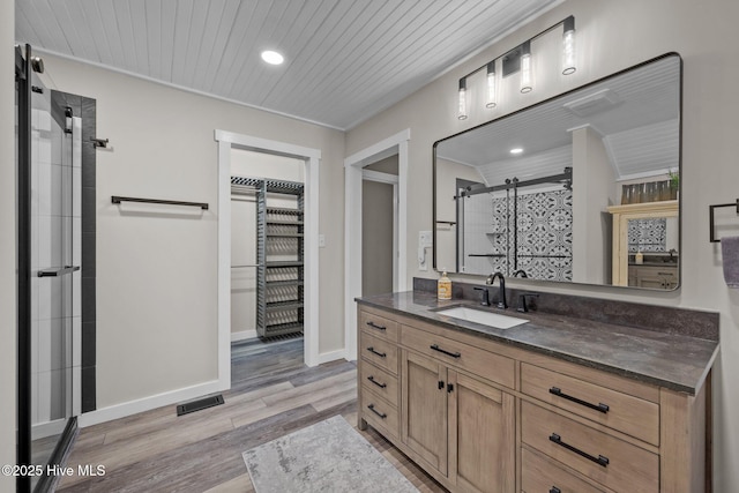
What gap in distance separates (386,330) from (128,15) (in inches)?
90.2

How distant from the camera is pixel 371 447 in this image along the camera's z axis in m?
1.95

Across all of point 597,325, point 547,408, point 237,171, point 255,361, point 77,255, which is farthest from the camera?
point 237,171

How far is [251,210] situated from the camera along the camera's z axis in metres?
4.22

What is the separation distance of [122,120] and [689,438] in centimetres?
339

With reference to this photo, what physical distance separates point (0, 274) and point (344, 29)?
1885mm

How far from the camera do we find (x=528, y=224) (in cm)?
187

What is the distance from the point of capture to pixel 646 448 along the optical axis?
0.91 m

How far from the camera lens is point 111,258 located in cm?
228

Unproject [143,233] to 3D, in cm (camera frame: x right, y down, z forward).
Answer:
(-173, -10, 240)

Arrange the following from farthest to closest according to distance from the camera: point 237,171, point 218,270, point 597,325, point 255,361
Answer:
point 237,171, point 255,361, point 218,270, point 597,325

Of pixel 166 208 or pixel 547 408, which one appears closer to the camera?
pixel 547 408

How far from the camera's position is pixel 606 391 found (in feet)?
3.22

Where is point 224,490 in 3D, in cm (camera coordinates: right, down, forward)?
(-75, 126, 162)

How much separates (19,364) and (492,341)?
2.07 m

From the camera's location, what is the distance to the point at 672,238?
4.36 feet

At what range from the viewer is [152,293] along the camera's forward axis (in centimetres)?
244

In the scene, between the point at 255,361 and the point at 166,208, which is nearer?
the point at 166,208

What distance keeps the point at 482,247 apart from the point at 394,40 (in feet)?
4.67

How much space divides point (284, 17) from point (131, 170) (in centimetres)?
161

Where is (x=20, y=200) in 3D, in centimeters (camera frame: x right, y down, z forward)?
(-154, -20, 139)

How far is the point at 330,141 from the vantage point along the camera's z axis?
3.38 m
